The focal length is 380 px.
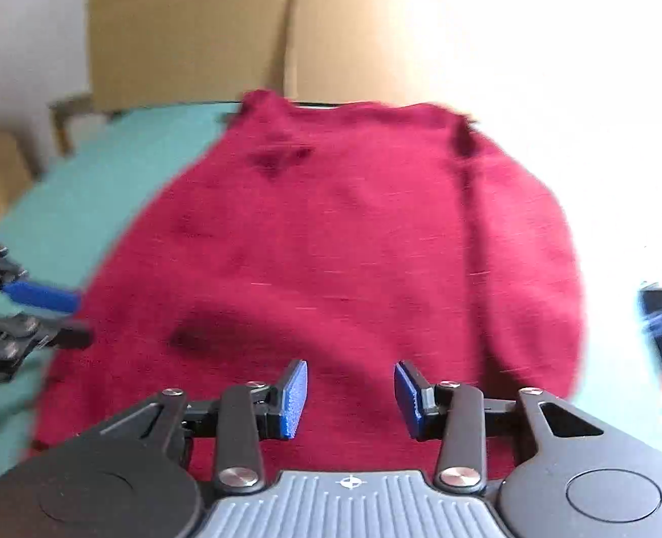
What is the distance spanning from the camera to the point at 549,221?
384 mm

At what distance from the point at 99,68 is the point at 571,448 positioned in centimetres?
83.3

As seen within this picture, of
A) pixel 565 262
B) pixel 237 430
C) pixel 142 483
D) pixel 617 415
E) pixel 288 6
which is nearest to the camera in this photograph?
pixel 142 483

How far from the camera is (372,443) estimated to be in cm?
21.3

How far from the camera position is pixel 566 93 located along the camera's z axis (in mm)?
504

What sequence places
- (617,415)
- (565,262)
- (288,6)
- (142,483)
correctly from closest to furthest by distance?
(142,483), (617,415), (565,262), (288,6)

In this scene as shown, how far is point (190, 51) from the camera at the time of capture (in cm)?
54.6

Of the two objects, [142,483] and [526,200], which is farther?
[526,200]

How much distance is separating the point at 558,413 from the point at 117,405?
0.832 feet

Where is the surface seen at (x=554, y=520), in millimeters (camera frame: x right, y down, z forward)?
(34, 38, 41)

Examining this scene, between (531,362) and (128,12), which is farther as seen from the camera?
(128,12)

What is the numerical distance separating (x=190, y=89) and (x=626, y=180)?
2.795 ft

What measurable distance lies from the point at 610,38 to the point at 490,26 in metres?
0.246

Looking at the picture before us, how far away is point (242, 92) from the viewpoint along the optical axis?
0.584 metres

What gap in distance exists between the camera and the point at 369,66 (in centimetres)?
53.1

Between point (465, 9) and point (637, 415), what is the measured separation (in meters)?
0.586

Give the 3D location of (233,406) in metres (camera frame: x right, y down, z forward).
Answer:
(-0.024, 0.033, 0.084)

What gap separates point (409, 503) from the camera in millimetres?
50

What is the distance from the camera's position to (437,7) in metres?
0.468

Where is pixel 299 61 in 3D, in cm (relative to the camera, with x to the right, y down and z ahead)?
(-5.5, -33.5, 54.0)

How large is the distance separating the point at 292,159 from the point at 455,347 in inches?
10.82

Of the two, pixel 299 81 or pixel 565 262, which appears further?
pixel 299 81

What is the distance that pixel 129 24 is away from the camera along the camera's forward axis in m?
0.513
